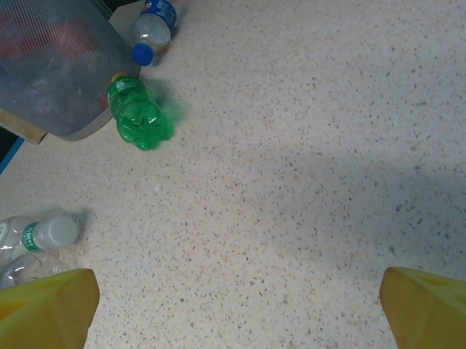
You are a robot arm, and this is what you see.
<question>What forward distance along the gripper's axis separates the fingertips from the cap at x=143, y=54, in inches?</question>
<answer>About 16.4 inches, forward only.</answer>
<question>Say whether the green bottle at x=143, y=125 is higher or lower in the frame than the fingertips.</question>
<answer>In the frame, the green bottle at x=143, y=125 appears higher than the fingertips.</answer>
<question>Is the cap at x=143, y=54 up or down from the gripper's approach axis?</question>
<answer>In the tool frame, the vertical direction toward the cap at x=143, y=54 is up.</answer>
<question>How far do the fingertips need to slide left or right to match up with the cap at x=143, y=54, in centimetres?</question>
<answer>Something like 14.7 centimetres left.</answer>
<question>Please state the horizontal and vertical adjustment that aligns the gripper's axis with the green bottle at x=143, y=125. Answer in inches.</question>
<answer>The gripper should go 4.5 inches left and 0.9 inches down.</answer>
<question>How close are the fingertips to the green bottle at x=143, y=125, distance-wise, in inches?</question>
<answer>11.5 inches in a straight line.</answer>
